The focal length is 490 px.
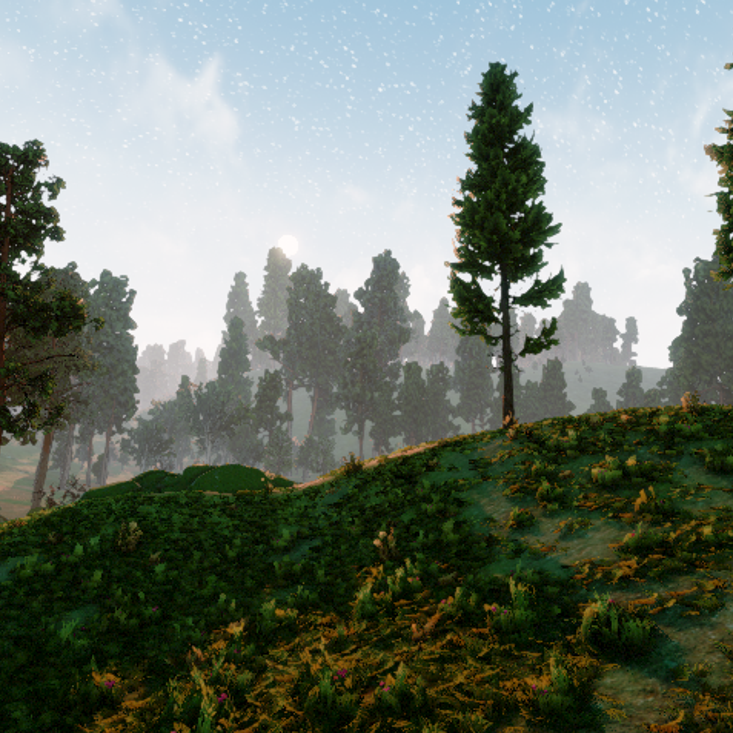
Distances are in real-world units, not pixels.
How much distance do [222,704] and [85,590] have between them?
6373 mm

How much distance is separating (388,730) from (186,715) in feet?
6.24

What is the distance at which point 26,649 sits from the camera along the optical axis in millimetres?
6890

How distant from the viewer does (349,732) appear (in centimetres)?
423

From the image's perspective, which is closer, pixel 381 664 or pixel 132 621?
pixel 381 664

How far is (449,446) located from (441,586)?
29.8 feet

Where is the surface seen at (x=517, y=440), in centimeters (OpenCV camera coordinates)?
(483, 234, 1526)

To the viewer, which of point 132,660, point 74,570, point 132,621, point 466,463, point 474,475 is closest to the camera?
point 132,660

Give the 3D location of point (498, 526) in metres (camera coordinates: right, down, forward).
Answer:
(2.96, 3.53, 10.66)

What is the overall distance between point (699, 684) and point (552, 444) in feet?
32.9

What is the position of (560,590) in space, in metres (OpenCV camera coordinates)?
(2.71, 3.11, 6.63)

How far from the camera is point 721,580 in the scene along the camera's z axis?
5.54m

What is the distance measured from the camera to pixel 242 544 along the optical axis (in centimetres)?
1307

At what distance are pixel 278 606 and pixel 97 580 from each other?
3.72 m

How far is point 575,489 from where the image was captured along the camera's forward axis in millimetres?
10968

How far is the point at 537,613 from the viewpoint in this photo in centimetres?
591

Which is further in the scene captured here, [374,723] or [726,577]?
[726,577]

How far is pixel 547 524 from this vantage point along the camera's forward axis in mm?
9751

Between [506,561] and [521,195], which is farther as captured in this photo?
[521,195]

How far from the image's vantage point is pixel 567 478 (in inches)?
458

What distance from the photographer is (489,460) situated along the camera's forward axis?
47.3ft

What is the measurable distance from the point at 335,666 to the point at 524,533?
5710 mm

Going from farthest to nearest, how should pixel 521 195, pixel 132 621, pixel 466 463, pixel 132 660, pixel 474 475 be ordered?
pixel 521 195
pixel 466 463
pixel 474 475
pixel 132 621
pixel 132 660
